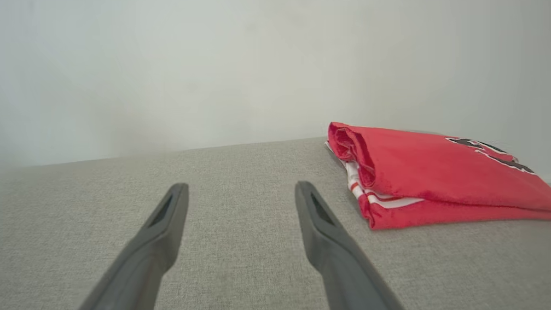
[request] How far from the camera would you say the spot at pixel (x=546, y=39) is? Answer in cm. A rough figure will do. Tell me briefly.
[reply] Seen from the camera, the spot at pixel (x=546, y=39) lies at a depth of 60 cm.
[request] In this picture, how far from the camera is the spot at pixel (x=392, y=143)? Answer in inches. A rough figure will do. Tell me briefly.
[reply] The spot at pixel (x=392, y=143) has a depth from the camera of 13 in.
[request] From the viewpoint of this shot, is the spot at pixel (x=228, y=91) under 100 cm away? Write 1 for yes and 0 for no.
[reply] 1
